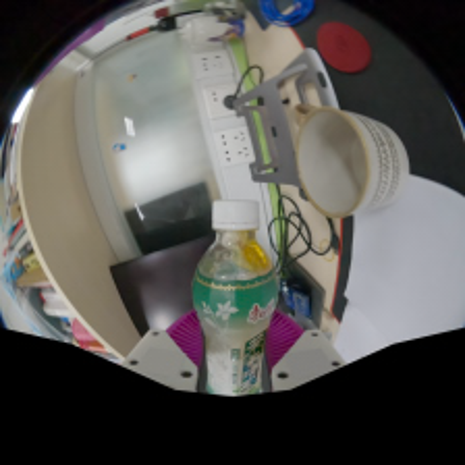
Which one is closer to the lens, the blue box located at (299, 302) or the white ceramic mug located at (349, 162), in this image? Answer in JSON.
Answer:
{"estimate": "white ceramic mug"}
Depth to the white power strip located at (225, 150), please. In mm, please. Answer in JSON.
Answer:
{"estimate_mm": 370}
